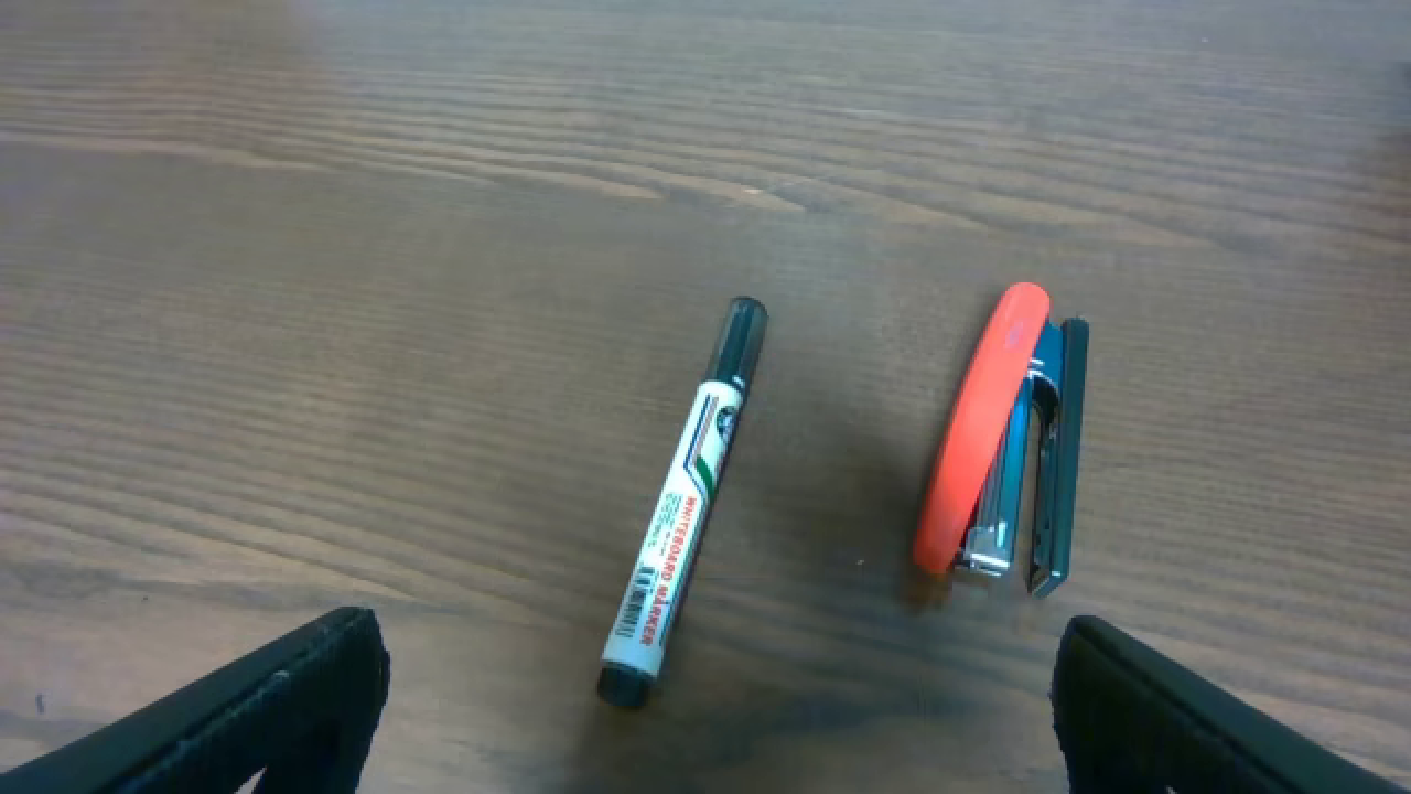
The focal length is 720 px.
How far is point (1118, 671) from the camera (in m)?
0.079
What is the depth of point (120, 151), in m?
0.340
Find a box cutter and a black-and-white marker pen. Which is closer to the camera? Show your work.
Box cutter: at (1026, 376), depth ≈ 22.3 cm
Black-and-white marker pen: at (633, 651), depth ≈ 18.7 cm
Comparison: 18.7 < 22.3
Closer: black-and-white marker pen
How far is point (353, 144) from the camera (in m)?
0.333
